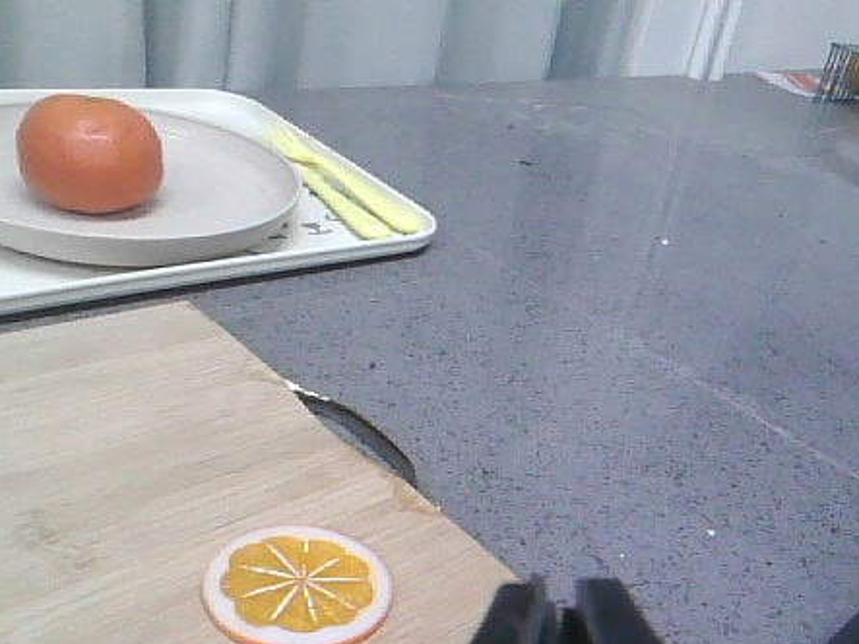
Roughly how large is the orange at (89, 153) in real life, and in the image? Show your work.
True size ≈ 5.9 cm
Edge pixels: (89, 96), (89, 212)
Apparent size = 212 - 96 = 116 px
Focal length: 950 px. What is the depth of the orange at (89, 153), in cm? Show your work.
Depth = focal length * true size / apparent size = 950 * 5.9 / 116 = 48.3 cm
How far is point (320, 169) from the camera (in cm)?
64.5
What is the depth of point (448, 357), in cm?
49.3
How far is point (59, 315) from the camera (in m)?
0.445
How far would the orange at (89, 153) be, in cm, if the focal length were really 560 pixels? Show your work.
Depth = focal length * true size / apparent size = 560 * 5.9 / 116 = 28.5 cm
